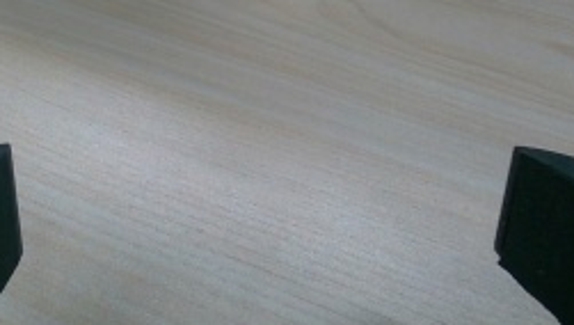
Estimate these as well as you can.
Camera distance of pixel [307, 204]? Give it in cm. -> 17.4
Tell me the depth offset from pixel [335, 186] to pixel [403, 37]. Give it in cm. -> 4.4
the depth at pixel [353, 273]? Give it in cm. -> 16.3
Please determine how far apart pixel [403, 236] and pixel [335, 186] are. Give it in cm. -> 2.7
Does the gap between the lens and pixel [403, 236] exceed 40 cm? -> nope
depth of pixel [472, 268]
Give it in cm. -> 16.9
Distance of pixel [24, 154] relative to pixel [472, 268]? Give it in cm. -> 15.7
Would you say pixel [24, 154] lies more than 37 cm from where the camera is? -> nope
